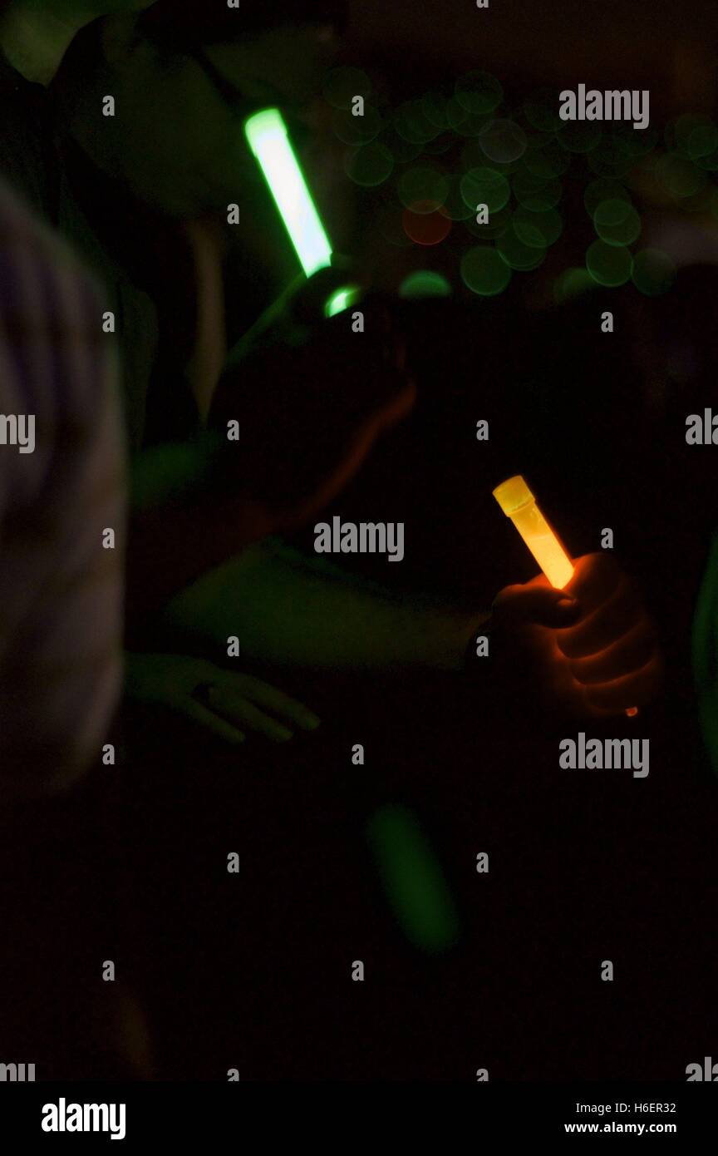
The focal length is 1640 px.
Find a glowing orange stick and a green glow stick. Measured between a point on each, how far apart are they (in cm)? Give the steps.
Glowing orange stick: pixel (537, 534), depth ≈ 90.6 cm
Green glow stick: pixel (293, 199), depth ≈ 90.7 cm
Difference in the image plane ≈ 22.9 cm
Depth difference = 90.7 − 90.6 = 0.1 cm
Total distance = √(difference in the image plane² + depth difference²) = √(22.9² + 0.1²) = 22.9 cm
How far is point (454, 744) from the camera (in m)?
0.92
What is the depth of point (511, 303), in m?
0.91
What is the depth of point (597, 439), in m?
0.92
